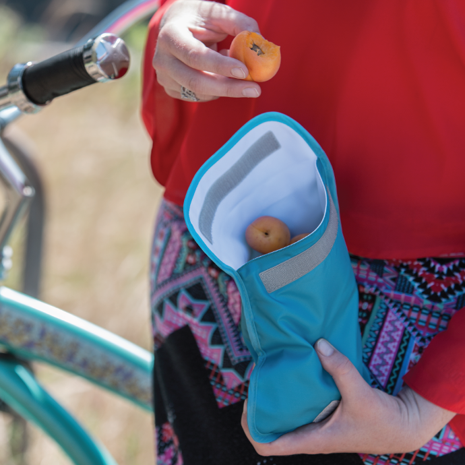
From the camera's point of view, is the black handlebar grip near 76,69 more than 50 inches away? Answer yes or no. no
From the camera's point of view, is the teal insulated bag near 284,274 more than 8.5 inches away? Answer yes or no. yes
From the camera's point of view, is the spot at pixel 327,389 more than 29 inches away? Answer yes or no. no
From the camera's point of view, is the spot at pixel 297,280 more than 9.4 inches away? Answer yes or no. yes
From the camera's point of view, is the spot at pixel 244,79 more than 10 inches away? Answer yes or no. yes
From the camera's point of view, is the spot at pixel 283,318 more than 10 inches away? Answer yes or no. yes
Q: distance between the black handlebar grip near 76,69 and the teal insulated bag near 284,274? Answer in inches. around 9.7 inches
